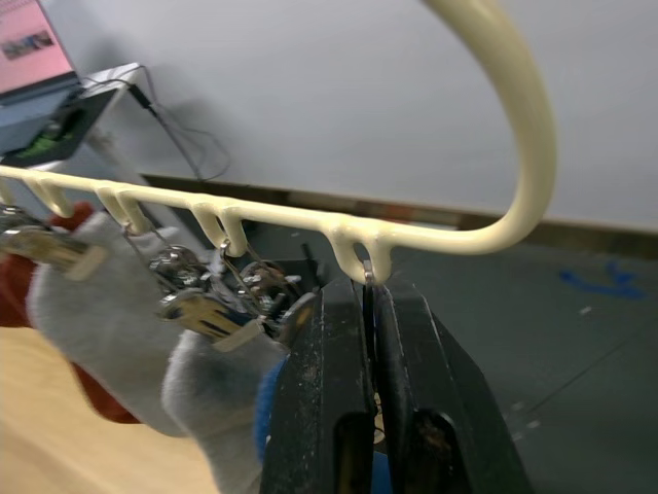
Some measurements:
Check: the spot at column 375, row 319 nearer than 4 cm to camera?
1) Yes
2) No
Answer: 2)
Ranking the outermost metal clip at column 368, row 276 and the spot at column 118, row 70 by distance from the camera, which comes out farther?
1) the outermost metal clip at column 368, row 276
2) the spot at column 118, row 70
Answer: 2)
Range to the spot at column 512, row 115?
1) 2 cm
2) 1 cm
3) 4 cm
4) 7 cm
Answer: 4)
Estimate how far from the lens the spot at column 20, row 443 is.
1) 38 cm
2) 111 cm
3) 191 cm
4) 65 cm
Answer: 1)
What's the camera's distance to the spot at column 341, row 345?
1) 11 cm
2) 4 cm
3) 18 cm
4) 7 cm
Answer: 4)
